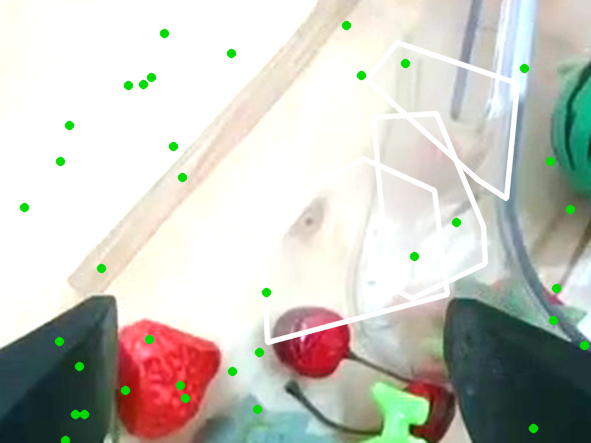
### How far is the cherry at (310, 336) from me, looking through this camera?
7.5 inches

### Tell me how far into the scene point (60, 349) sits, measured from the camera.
3.1 inches

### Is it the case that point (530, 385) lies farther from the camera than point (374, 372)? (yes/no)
no

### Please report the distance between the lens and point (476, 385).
3.9 inches

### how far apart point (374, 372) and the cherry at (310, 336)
1.3 inches

